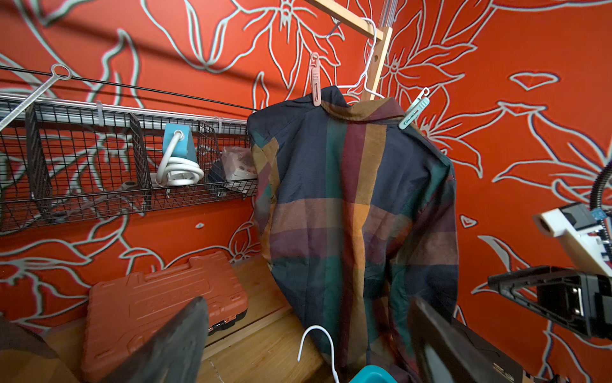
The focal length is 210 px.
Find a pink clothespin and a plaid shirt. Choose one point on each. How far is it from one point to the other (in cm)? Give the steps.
Pink clothespin: pixel (315, 80), depth ≈ 34.0 cm
Plaid shirt: pixel (357, 198), depth ≈ 36.2 cm
Gap across the image ≈ 19.1 cm
Depth gap = 36.2 − 34.0 = 2.2 cm
Distance = √(gap across the image² + depth gap²) = √(19.1² + 2.2²) = 19.2 cm
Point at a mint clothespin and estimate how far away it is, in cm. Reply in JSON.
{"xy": [413, 110], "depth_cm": 36.2}
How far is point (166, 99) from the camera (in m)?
0.421
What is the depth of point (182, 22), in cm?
39.6
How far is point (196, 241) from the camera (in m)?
0.575
